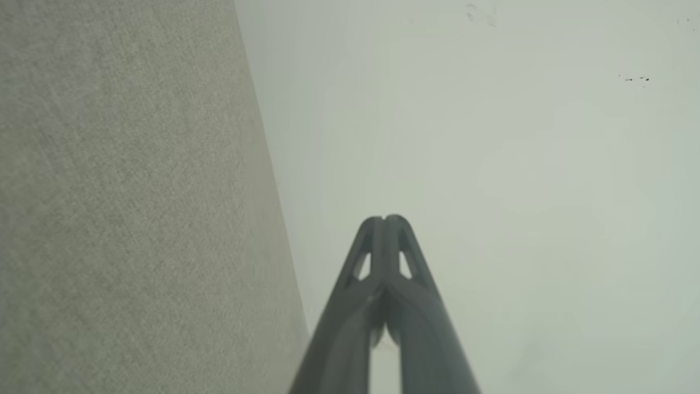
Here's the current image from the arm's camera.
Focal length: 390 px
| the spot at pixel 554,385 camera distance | 79.5 centimetres |
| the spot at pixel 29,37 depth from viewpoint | 16.1 centimetres |
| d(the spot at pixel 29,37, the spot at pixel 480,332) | 78.0 centimetres |
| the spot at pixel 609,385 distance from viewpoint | 77.9 centimetres |
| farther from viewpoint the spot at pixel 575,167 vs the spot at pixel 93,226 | The spot at pixel 575,167 |
